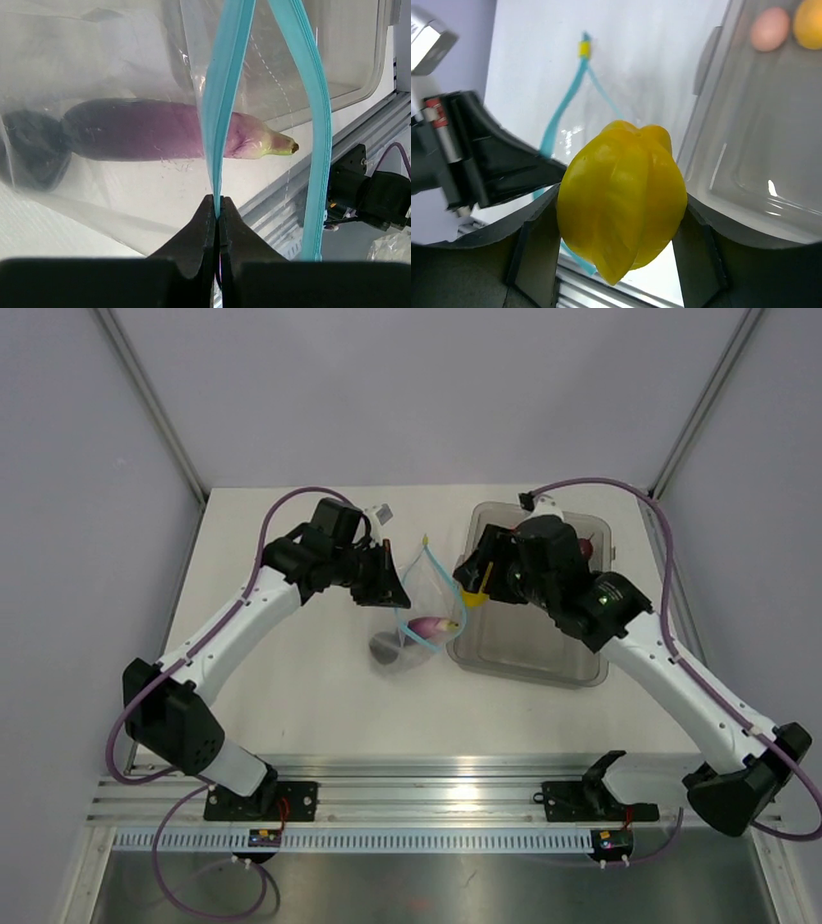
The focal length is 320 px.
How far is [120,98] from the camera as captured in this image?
334mm

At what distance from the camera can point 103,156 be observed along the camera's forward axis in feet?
1.090

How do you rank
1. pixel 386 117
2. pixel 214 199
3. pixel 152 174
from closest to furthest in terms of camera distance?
1. pixel 214 199
2. pixel 152 174
3. pixel 386 117

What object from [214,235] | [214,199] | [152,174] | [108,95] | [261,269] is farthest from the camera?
[152,174]

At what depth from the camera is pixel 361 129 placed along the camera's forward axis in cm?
60.5

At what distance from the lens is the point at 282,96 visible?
452 millimetres

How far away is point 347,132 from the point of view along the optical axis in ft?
1.917

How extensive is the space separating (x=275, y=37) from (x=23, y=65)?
29.9 cm

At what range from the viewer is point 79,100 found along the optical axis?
31.2 centimetres

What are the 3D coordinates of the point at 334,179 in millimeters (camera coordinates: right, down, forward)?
(224, 44, 544)

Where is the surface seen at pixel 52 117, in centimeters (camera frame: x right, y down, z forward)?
(-14.0, -3.3, 30.2)

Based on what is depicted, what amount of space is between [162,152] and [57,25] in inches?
6.04

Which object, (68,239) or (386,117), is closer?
(68,239)

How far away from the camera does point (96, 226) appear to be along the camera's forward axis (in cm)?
35.0

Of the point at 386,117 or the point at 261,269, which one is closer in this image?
the point at 261,269

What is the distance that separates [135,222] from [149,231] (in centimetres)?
2.4

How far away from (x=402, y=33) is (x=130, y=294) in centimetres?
78.5

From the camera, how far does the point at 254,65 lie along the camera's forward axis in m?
0.416

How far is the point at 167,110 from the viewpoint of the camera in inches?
13.84

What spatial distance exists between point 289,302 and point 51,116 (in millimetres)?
314

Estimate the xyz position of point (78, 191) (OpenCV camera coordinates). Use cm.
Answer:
(-12.9, 3.8, 33.1)

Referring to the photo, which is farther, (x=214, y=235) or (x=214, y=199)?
(x=214, y=199)
